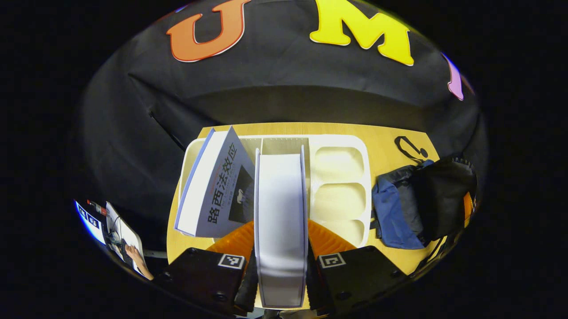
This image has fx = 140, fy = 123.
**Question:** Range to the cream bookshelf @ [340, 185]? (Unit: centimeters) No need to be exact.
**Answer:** About 22 centimeters from the camera.

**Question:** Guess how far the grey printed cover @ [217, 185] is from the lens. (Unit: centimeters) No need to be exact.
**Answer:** I'd estimate 16 centimeters.

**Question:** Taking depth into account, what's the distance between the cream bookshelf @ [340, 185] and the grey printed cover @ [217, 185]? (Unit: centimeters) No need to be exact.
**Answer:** roughly 18 centimeters

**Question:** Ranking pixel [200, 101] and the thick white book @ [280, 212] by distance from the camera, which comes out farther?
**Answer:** It's pixel [200, 101].

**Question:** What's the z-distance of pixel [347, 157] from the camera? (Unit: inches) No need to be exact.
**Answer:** Roughly 9 inches from the viewpoint.

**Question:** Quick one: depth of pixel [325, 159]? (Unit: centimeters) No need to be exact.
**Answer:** It's roughly 23 centimeters from the lens.

